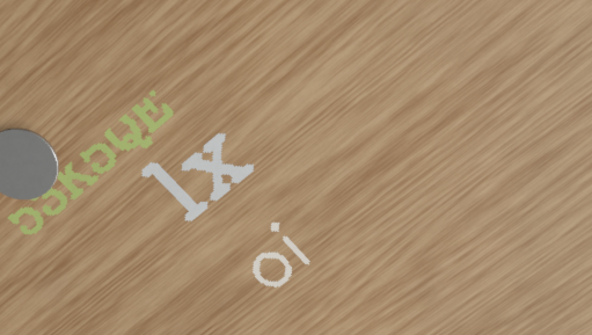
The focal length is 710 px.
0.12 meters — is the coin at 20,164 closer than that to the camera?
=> No
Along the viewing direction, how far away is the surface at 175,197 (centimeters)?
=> Roughly 24.7 centimeters
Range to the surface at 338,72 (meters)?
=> Roughly 0.235 meters
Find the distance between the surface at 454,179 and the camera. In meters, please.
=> Roughly 0.250 meters
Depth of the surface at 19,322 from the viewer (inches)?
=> Roughly 10.2 inches
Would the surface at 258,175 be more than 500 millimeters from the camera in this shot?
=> No
